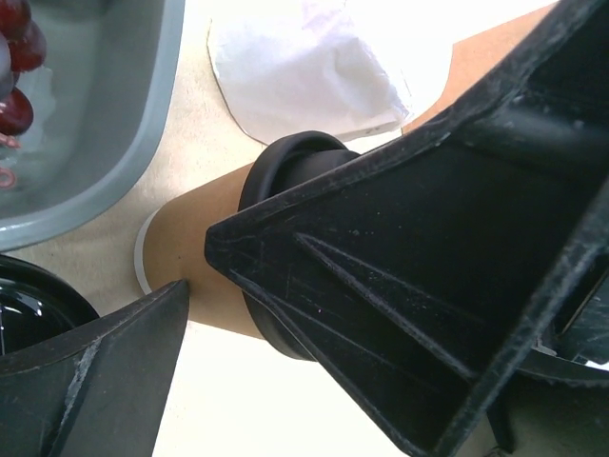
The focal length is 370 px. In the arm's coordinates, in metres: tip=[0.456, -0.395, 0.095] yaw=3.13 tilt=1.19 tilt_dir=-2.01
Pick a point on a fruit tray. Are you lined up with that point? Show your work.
Fruit tray: at (86, 89)
Where the gripper would land if lowered vertically: (290, 292)
Error right in the picture ~ -0.062 m
Error up in the picture ~ 0.089 m
Picture right, in the arm's axes = (cos(yaw), sin(yaw)) = (cos(3.13), sin(3.13)) = (-1.000, 0.012)
Picture up, in the arm's axes = (-sin(yaw), cos(yaw)) = (-0.012, -1.000)
Move = error right * picture right + error up * picture up = -0.062 * (-1.000, 0.012) + 0.089 * (-0.012, -1.000) = (0.061, -0.090) m
New position = tip + move = (0.456, -0.395) + (0.061, -0.090) = (0.517, -0.485) m
Distance to move = sqrt(0.061**2 + (-0.090)**2) = 0.109 m
Lined up (within 0.02 m)? 0.109 >= 0.02, so no
